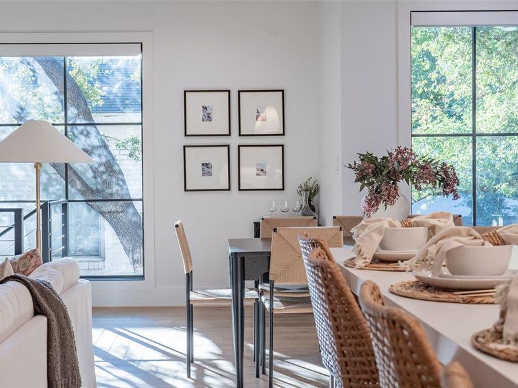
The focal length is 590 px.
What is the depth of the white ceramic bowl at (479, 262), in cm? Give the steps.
Edges: (445, 261), (510, 260)
True span ≈ 14.6 cm
Apparent span = √((510 - 445)² + (261 - 260)²) = 65 px
Distance from the camera = focal length × true span / apparent span = 590 × 14.6 / 65 = 132.5 cm
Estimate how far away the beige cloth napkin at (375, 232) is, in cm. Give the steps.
Edges: (354, 258), (452, 214)
True span ≈ 33.2 cm
Apparent span = √((452 - 354)² + (258 - 214)²) = 107 px
Distance from the camera = focal length × true span / apparent span = 590 × 33.2 / 107 = 183.1 cm
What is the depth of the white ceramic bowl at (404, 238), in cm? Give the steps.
Edges: (381, 239), (427, 238)
True span ≈ 14.2 cm
Apparent span = √((427 - 381)² + (239 - 238)²) = 46 px
Distance from the camera = focal length × true span / apparent span = 590 × 14.2 / 46 = 182.1 cm
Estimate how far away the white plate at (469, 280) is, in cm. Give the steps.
Edges: (414, 276), (513, 275)
True span ≈ 22.2 cm
Apparent span = √((513 - 414)² + (276 - 275)²) = 99 px
Distance from the camera = focal length × true span / apparent span = 590 × 22.2 / 99 = 132.3 cm
